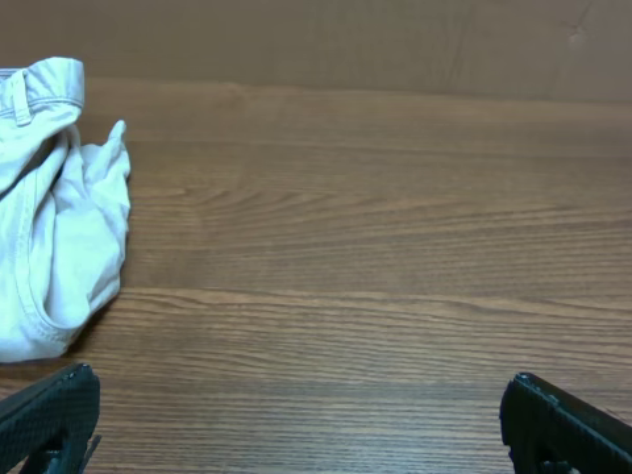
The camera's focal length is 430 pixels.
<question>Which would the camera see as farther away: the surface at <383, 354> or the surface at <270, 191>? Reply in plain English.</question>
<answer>The surface at <270, 191>, I'd say.</answer>
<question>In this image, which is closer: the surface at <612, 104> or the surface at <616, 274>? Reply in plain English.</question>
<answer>It's the surface at <616, 274>.</answer>
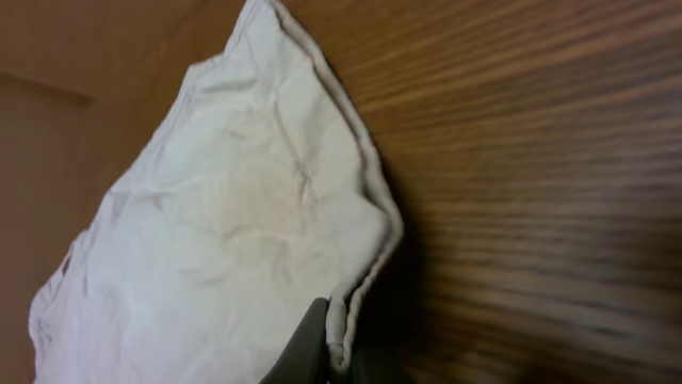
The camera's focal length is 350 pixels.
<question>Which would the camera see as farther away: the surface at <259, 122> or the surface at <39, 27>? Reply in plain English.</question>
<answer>The surface at <39, 27>, I'd say.</answer>
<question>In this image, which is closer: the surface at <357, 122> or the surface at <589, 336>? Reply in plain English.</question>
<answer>It's the surface at <589, 336>.</answer>
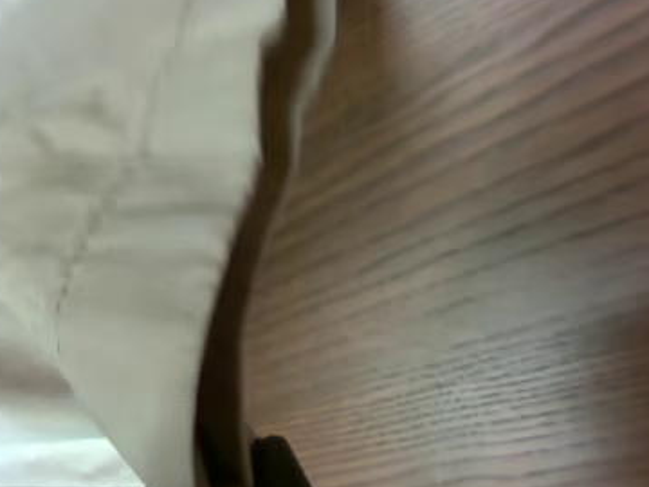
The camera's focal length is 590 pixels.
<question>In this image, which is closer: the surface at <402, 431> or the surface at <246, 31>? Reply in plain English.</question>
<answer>It's the surface at <246, 31>.</answer>
